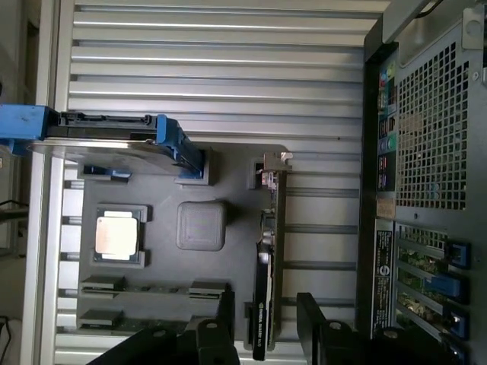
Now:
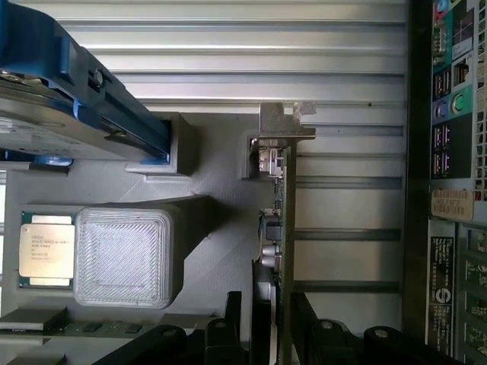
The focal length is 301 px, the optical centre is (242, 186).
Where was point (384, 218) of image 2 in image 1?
[346, 218]
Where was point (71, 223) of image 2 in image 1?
[132, 217]
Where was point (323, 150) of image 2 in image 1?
[306, 170]
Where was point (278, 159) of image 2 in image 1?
[274, 178]
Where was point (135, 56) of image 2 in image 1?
[175, 101]
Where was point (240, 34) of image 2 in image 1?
[249, 88]
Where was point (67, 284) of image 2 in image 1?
[128, 258]
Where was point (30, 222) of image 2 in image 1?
[103, 215]
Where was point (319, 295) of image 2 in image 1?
[301, 271]
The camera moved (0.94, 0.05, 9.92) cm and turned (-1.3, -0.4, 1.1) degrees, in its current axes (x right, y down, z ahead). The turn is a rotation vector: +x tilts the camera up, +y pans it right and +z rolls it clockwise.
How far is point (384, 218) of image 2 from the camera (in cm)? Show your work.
In image 1: (346, 218)
Lens distortion: small
Corrected for the turn = (346, 218) rotated by (1.3, 0.4, -1.1) degrees = (349, 209)
Parallax in x = 349 - 384 = -35 px
Pixels from centre = 349 - 242 = 107 px
Depth = (focal length * move right - pixels from centre * move ahead) / parallax = (301 * 0.94 - 107 * 9.92) / (-35) = (282.94 - 1061.44) / (-35) = -778.5 / (-35) = 22.2 cm
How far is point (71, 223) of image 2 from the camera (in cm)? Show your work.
In image 1: (132, 217)
Lens distortion: small
Corrected for the turn = (132, 217) rotated by (1.3, 0.4, -1.1) degrees = (135, 212)
Parallax in x = 135 - 71 = 64 px
Pixels from centre = 135 - 242 = -107 px
Depth = (focal length * move right - pixels from centre * move ahead) / parallax = (301 * 0.94 - (-107) * 9.92) / 64 = (282.94 - (-1061.44)) / 64 = 1344.38 / 64 = 21.0 cm
